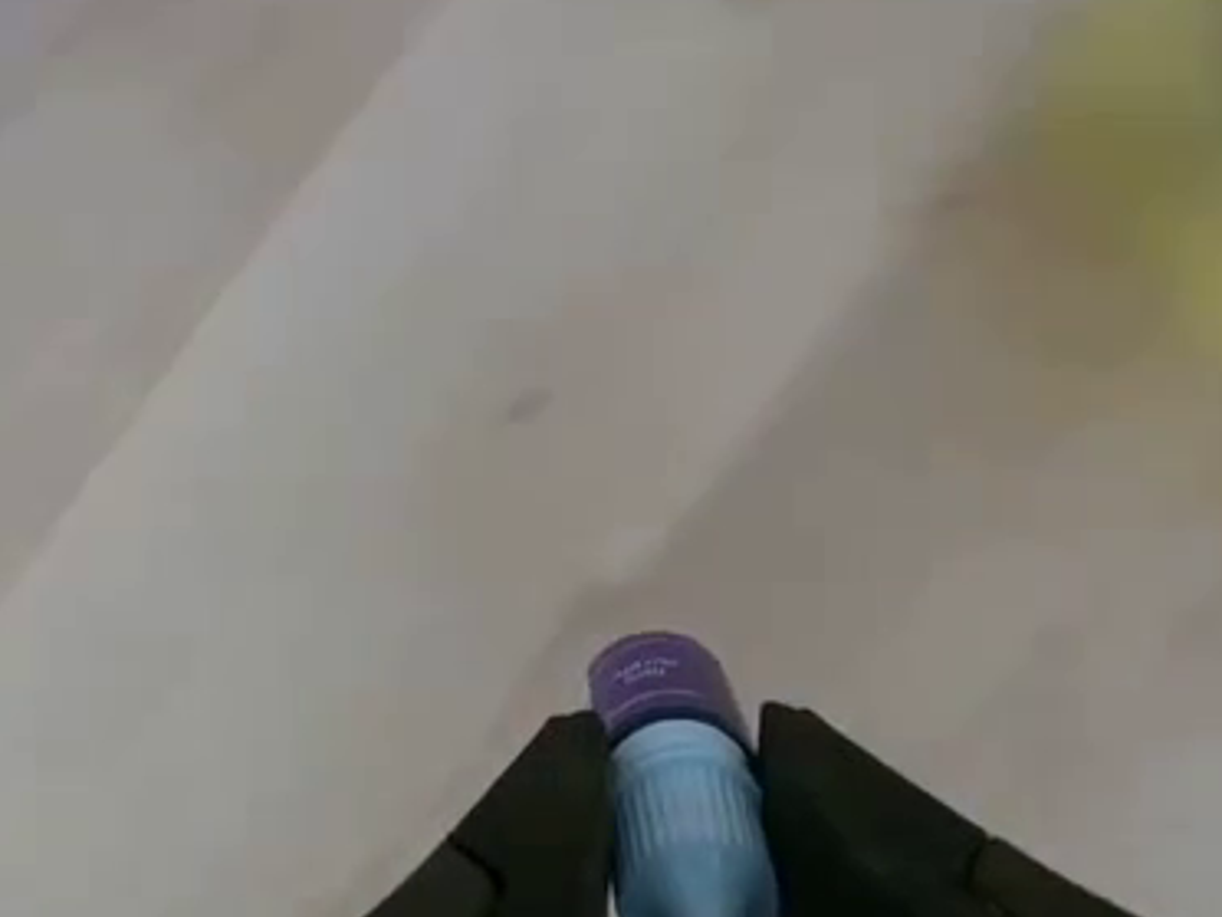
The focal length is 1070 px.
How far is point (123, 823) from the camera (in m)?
0.207
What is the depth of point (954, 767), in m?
0.216
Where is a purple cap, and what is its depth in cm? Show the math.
Position in the image: (652, 681)
Edge pixels: (589, 688), (730, 688)
Size in the image = 730 - 589 = 141 px
Real size: about 1.4 cm
Distance = focal length * real size / size in the image = 1070 * 1.4 / 141 = 10.6 cm
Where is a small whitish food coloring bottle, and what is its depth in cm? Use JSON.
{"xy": [668, 813], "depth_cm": 8.7}
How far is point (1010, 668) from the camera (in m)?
0.213
